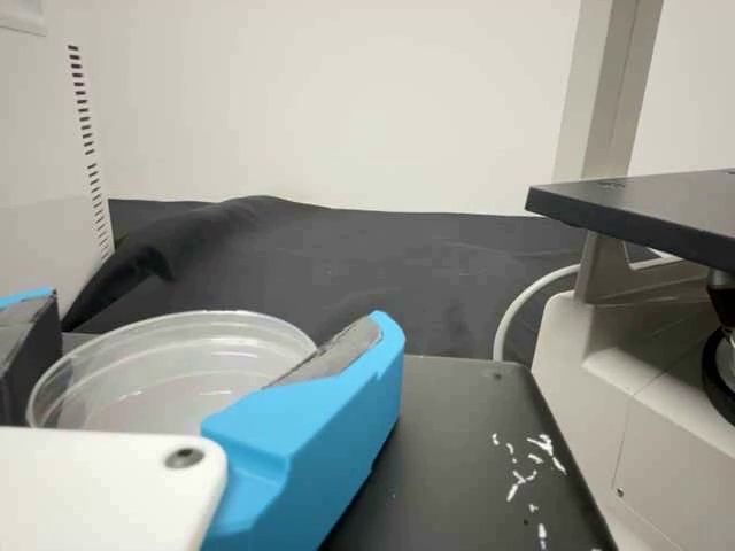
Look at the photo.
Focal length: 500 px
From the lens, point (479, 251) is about 29.2 in away.
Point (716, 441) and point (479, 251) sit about 21.0 in from each other.
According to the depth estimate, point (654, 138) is 39.5 in from the camera.
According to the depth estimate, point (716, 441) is 8.7 in from the camera.
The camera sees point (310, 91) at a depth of 40.9 in.
